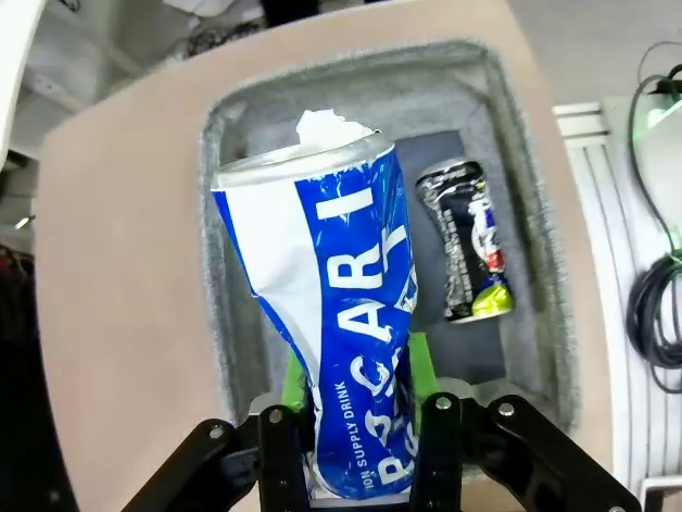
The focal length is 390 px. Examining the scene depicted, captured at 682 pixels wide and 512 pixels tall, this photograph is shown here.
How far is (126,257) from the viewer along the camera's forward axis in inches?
14.18

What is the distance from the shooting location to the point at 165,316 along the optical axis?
0.343 metres

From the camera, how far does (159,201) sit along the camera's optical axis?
14.18 inches

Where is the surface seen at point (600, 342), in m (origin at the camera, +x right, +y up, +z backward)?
(0.213, -0.071, -0.270)

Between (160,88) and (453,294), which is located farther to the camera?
(160,88)

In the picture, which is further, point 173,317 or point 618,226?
point 618,226

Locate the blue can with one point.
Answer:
[335, 319]

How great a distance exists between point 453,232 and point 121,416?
36.6 centimetres

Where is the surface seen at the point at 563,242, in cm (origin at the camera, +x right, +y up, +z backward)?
(18.1, 1.1, -28.6)

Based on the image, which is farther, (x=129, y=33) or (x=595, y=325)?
(x=129, y=33)

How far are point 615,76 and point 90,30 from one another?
1954 millimetres

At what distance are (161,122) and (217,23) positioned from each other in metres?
1.426

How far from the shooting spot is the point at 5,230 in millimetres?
1279

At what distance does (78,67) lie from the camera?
1.298 meters

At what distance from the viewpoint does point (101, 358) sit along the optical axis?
0.354m

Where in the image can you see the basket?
[226,256]

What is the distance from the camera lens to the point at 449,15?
0.328 metres

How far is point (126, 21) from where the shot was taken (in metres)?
1.599
